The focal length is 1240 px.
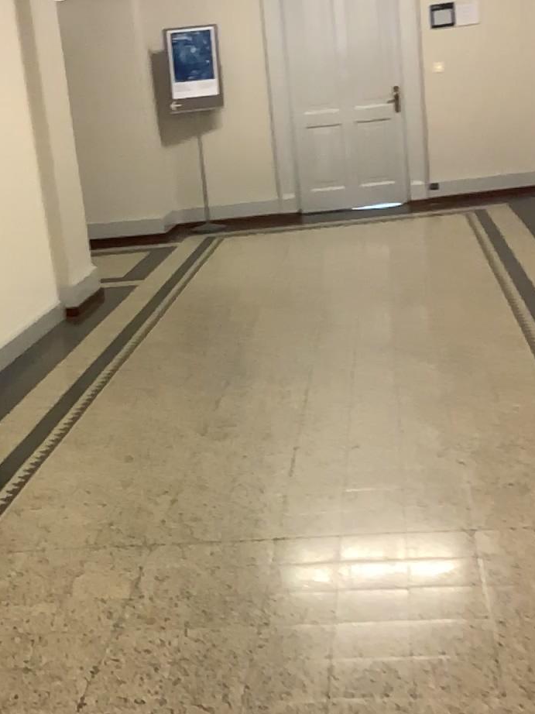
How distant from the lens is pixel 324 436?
480cm

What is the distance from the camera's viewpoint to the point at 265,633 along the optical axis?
3.24 meters

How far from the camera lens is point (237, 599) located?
3.47 meters

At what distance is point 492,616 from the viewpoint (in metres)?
3.23

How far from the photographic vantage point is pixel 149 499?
429 centimetres

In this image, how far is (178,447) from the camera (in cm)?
480

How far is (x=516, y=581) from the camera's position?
135 inches
